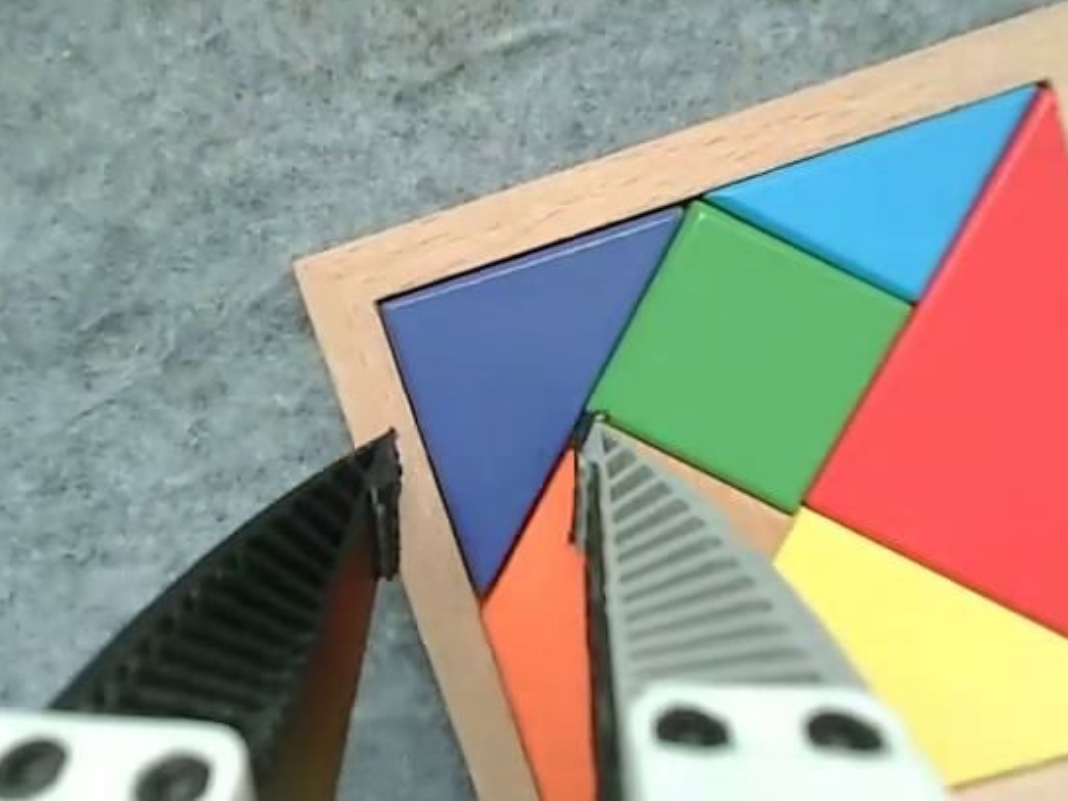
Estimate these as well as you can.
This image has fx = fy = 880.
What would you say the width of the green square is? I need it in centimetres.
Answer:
Approximately 3.4 centimeters.
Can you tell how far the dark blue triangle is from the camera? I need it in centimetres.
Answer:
Around 13.2 centimeters.
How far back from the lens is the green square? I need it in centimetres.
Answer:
Close to 13.0 centimeters.
